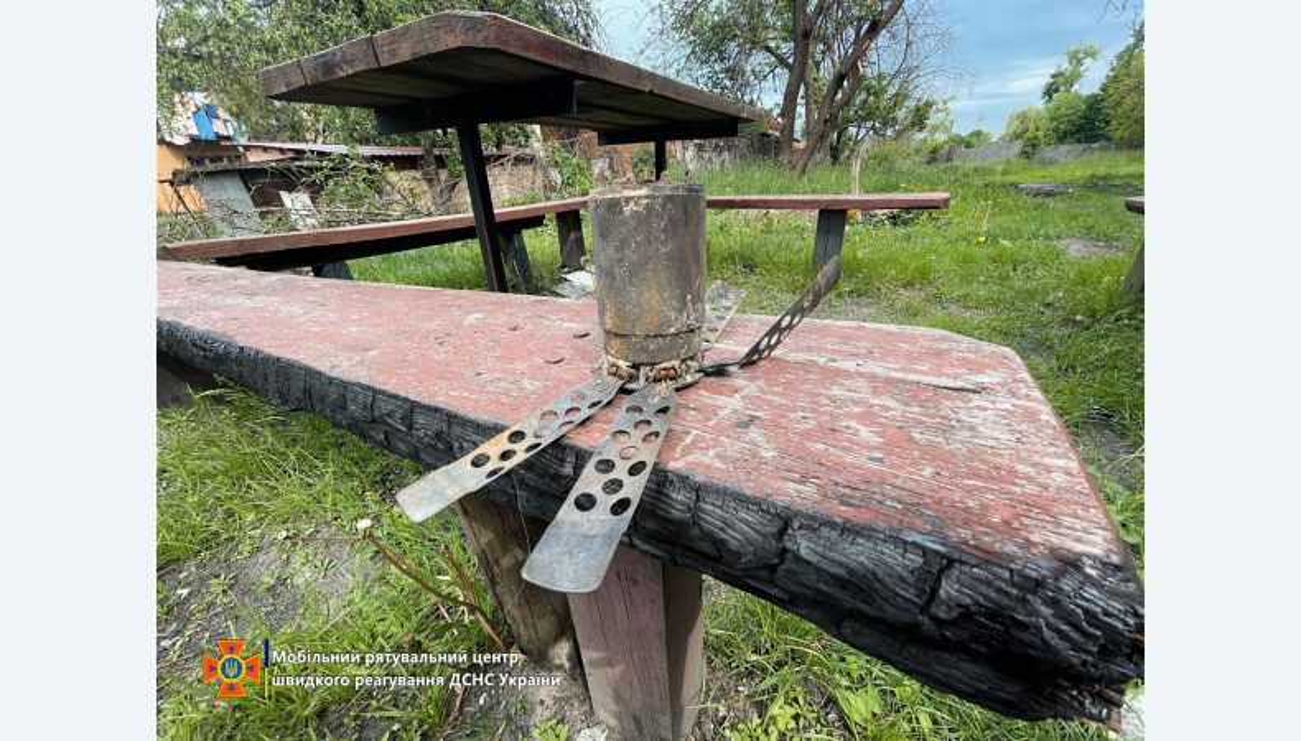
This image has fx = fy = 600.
Input: Looking at the picture, what's the actual width of the rusty metal cylinder?
A) 7.2 cm B) 11.6 cm C) 4.4 cm
Output: A
Input: Give me the longest visible dimension of the rusty metal cylinder.
A) 11.9 cm B) 23.0 cm
Output: A
Input: How far does the metal blade with holes at (504, 450) lie from the point of view of this shot?
A) 7.6 cm B) 36.4 cm C) 16.6 cm D) 79.5 cm
Output: B
Input: Please determine how far apart the metal blade with holes at (504, 450) and the rusty metal cylinder at (649, 270) are.
A) 25.9 cm B) 45.7 cm C) 8.3 cm D) 14.7 cm
Output: D
Input: Tell me the distance from the viewpoint to the rusty metal cylinder.
A) 78.6 cm B) 156.2 cm C) 19.9 cm D) 39.6 cm
Output: D
